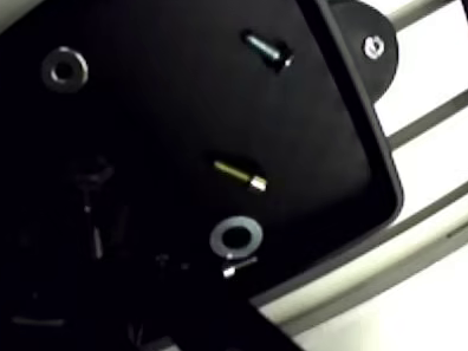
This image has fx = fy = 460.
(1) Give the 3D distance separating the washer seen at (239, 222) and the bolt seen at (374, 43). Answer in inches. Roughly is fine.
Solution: around 4 inches
